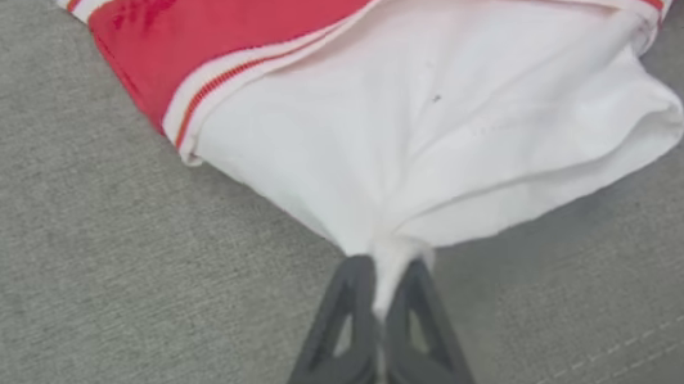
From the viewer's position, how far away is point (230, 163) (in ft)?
0.58

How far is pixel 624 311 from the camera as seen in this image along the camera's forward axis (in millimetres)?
191

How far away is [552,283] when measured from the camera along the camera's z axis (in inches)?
7.50

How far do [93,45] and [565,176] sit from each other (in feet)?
0.57

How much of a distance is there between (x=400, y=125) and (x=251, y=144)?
1.63 inches

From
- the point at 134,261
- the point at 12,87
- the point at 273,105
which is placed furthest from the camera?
the point at 12,87

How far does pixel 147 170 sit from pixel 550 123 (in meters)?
0.13

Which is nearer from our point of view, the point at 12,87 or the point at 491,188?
the point at 491,188

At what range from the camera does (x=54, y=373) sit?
187mm

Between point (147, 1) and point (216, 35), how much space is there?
33mm

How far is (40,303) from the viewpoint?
19.6cm

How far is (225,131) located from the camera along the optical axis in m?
0.18

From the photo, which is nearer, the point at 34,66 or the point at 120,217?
the point at 120,217

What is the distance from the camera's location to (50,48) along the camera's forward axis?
9.37 inches

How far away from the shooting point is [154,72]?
0.22m

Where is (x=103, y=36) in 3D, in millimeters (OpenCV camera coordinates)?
(-84, -55, 235)

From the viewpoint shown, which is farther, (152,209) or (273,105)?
(152,209)

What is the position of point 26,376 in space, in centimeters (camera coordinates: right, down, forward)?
(-9.1, 5.4, 18.7)

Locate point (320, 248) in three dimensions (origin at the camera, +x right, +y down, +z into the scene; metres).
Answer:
(-0.006, 0.018, 0.198)

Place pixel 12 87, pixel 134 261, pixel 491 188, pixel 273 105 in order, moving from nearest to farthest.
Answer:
pixel 491 188, pixel 273 105, pixel 134 261, pixel 12 87

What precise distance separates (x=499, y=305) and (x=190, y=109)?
109 millimetres

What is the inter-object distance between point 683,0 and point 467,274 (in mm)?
136

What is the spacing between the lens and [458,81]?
16.6 centimetres
